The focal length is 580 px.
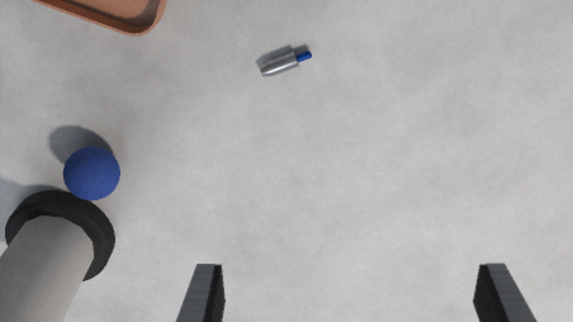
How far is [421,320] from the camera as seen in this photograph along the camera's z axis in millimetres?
556

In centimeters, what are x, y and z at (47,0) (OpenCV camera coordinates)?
(-16.5, -11.1, 40.4)

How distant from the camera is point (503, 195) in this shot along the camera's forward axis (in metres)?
0.479

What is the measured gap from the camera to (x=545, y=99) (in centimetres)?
43.3

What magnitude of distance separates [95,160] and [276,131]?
0.140 metres

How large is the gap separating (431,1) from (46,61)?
286 mm

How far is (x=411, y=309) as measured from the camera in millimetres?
550

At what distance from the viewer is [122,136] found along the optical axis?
0.469 m

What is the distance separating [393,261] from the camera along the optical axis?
52.1cm

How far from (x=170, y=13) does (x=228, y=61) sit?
53 millimetres

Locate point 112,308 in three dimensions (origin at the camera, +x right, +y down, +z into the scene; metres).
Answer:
(-0.169, 0.143, 0.569)

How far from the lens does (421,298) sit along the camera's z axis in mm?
542

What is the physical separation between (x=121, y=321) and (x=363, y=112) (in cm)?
32.3

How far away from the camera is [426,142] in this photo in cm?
45.7

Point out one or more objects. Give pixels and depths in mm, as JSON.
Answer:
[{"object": "plug", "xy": [284, 64], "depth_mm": 418}, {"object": "ball", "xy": [91, 173], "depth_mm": 443}]
